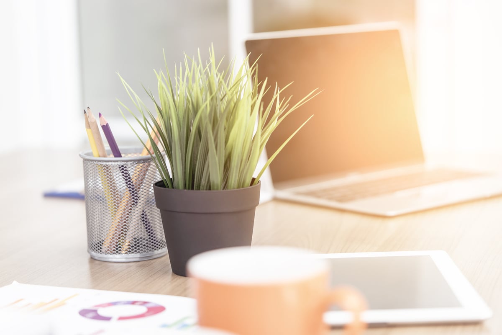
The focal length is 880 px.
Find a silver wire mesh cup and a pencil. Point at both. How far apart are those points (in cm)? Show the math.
Silver wire mesh cup: pixel (122, 208), depth: about 89.2 cm
Pencil: pixel (100, 168), depth: about 90.2 cm
Offset across the image: about 4.7 cm
Depth offset = 90.2 - 89.2 = 1.0 cm
Total distance = sqrt(offset across the image^2 + depth offset^2) = sqrt(4.7^2 + 1.0^2) = 4.8 cm
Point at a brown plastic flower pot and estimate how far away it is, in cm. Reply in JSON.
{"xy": [205, 220], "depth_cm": 82.3}
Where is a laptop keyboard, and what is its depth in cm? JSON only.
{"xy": [388, 184], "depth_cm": 123.2}
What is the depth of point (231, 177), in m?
0.828
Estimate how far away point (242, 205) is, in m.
0.828
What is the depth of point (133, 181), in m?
0.896
